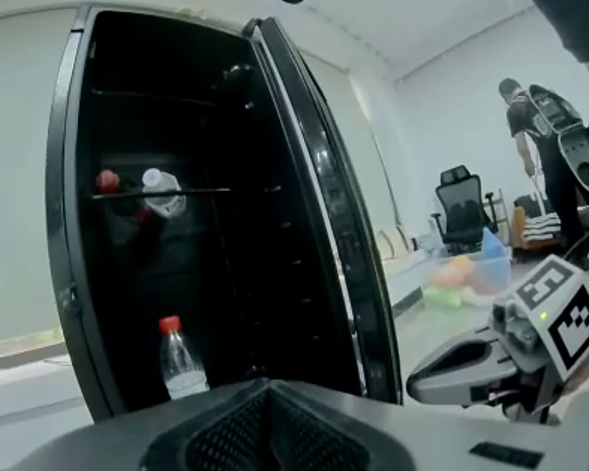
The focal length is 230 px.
In terms of depth, which comes first from the camera: the point at column 471, row 321 or the point at column 438, row 126? Answer in a sentence.
Answer: The point at column 471, row 321 is in front.
In this image, is the point at column 174, row 191 over 2 ft away from the camera? Reply YES or NO.
Answer: NO.
Which is the closer of the two, the point at column 408, row 189 or the point at column 77, row 362? Answer in a sentence.
Answer: The point at column 77, row 362 is in front.
please estimate depth for the point at column 415, row 132
Tell me briefly.
Answer: 9.9 ft, roughly.
Find the distance between the point at column 375, row 147 and the camera. Tell me briefly.
Answer: 8.3 ft from the camera.
